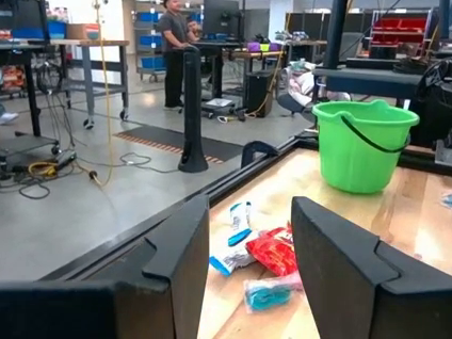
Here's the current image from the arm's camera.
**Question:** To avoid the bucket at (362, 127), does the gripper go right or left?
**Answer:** left

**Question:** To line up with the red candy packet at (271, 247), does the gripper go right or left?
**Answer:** right

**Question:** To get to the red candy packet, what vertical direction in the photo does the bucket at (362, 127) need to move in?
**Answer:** down

